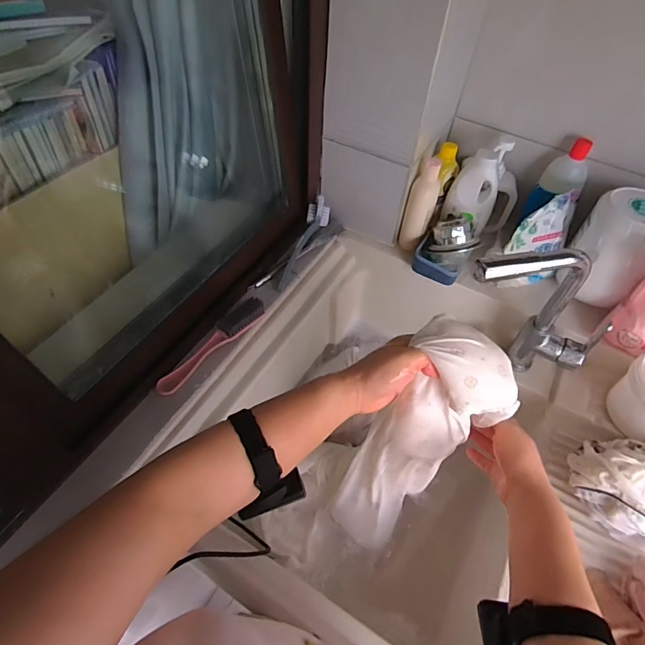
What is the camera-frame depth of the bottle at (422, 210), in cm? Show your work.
Opposite edges: (435, 156), (406, 251)
True span across the line of sight ≈ 16.9 cm
Span in pixels = √((435 - 406)² + (251 - 156)²) = 99 px
Focal length ≈ 410 px
Depth = focal length · true span / span in pixels = 410 · 16.9 / 99 = 70.0 cm
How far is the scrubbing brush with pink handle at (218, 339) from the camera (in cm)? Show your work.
Opposite edges: (162, 395), (260, 299)
True span across the line of sight ≈ 20.8 cm
Span in pixels = √((260 - 162)² + (395 - 299)²) = 137 px
Depth = focal length · true span / span in pixels = 410 · 20.8 / 137 = 62.2 cm
